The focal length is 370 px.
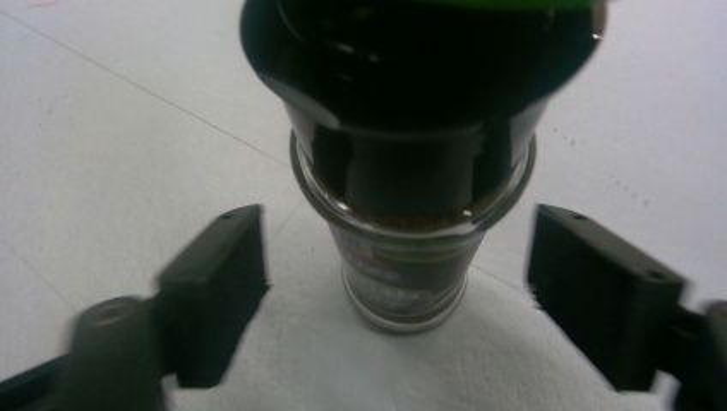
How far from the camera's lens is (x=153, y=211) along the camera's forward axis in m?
0.16

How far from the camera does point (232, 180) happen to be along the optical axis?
161mm

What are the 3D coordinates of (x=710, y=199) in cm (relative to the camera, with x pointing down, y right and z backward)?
(-0.2, 12.9, -13.7)

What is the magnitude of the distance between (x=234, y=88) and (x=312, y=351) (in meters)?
0.14

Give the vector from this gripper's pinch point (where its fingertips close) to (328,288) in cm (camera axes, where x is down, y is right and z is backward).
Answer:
(2.4, -2.1, -2.2)

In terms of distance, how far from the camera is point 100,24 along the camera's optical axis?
0.751 feet

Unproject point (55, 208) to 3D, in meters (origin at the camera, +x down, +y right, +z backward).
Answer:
(0.001, -0.135, -0.163)

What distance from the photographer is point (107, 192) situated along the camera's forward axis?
0.539 feet

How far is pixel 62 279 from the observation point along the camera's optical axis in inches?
5.73

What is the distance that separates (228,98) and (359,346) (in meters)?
0.14

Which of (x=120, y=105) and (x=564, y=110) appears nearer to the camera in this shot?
(x=564, y=110)

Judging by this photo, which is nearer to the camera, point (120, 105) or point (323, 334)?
point (323, 334)

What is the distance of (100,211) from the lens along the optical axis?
0.525ft

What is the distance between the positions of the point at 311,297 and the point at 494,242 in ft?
0.23

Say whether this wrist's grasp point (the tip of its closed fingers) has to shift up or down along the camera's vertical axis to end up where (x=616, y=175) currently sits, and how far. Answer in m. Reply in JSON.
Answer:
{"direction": "up", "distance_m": 0.018}

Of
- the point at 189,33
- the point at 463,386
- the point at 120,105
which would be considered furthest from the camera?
the point at 189,33

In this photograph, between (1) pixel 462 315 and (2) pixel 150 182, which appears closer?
(1) pixel 462 315

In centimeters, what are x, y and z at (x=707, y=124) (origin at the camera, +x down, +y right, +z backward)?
(-3.4, 14.3, -15.3)

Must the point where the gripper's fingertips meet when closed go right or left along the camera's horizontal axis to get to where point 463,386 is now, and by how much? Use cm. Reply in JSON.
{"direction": "right", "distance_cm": 2.2}

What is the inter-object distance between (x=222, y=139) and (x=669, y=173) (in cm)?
18.8

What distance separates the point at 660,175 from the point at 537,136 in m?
0.05

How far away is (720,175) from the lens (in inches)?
5.56

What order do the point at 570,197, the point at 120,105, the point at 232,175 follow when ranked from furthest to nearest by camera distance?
1. the point at 120,105
2. the point at 232,175
3. the point at 570,197

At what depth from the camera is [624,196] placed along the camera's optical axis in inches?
5.54

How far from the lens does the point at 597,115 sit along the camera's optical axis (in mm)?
161

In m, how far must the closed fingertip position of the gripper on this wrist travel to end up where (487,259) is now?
0.04

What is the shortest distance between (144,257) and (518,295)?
0.14 m
